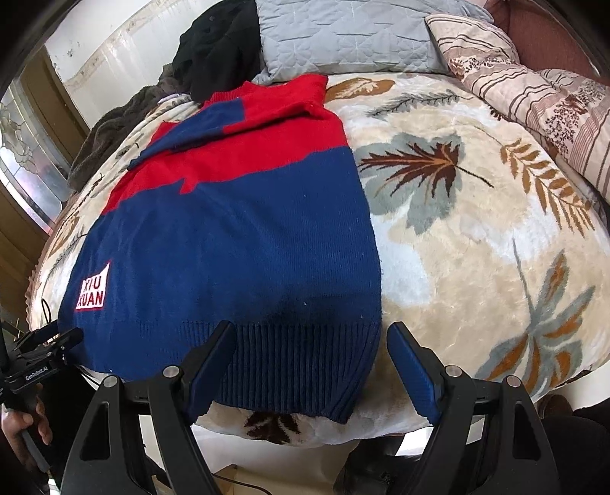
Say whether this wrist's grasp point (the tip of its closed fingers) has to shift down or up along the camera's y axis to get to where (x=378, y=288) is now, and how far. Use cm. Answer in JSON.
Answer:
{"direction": "up", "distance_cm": 2.1}

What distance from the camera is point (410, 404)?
0.357 ft

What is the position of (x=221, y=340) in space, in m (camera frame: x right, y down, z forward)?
(-0.038, 0.035, 0.093)

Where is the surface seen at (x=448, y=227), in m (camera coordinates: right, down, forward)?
(0.098, -0.023, 0.143)

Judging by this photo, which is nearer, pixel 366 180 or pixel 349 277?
pixel 349 277

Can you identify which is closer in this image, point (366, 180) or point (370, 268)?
point (370, 268)

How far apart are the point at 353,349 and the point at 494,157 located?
237mm

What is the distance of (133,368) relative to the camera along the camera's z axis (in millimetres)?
135

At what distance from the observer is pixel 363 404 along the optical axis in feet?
0.375

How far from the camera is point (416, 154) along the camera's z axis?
0.191 metres

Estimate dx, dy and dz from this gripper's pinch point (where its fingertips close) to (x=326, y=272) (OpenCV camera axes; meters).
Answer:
(0.009, -0.030, 0.009)

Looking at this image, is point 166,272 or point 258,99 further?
point 258,99

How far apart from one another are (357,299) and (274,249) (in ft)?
0.209

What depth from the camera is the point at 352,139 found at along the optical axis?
8.67 inches

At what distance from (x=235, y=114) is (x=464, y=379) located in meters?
0.388

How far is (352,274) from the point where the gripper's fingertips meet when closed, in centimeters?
3.7

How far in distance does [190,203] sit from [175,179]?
8.6 cm

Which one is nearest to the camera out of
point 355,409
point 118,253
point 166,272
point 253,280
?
point 355,409

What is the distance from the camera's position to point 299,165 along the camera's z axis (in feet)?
0.666

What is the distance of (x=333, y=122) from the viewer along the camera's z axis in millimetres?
239

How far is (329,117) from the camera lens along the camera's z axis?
246 mm

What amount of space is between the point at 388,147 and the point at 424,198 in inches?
2.99

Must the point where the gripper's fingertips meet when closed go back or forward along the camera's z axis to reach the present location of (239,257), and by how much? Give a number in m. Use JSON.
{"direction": "forward", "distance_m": 0.027}

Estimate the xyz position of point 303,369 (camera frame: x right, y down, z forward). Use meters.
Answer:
(-0.003, 0.059, 0.117)

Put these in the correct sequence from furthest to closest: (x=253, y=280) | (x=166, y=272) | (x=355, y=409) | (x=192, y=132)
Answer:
(x=192, y=132)
(x=166, y=272)
(x=253, y=280)
(x=355, y=409)

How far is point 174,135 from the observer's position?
291 millimetres

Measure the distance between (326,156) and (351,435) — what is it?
8.75 inches
